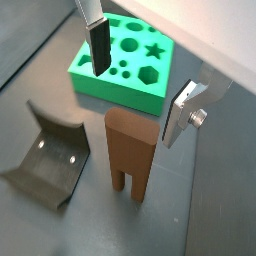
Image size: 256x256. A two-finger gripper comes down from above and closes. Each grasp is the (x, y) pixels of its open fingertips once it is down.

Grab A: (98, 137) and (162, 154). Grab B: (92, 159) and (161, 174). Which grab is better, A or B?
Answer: A

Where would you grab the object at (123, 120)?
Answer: [[96, 133], [165, 155]]

